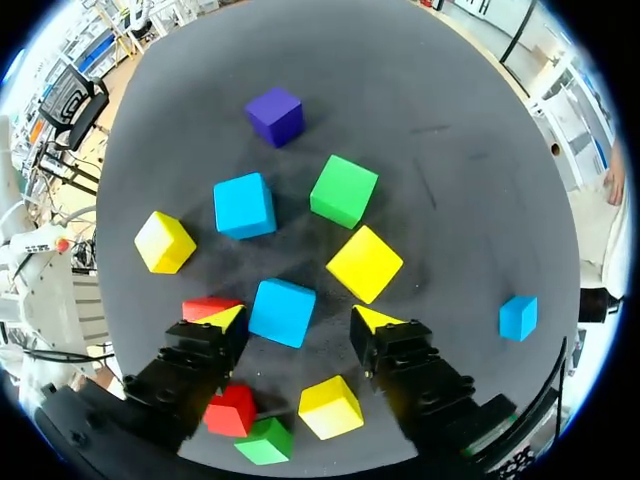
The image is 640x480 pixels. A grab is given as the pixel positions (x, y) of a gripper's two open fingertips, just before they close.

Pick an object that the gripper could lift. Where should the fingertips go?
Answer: [[146, 278], [209, 212]]

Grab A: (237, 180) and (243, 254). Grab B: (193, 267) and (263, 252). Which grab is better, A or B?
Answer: A

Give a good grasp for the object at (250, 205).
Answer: [[215, 221], [290, 203]]

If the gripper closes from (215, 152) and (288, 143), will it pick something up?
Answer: No

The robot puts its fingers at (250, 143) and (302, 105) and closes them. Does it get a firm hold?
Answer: Yes

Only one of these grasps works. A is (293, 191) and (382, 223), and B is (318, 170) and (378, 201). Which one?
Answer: B

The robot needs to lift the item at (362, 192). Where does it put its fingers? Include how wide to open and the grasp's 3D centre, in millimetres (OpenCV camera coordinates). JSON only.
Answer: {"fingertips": [[299, 202], [380, 197]], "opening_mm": 53, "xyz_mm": [22, -22, 133]}

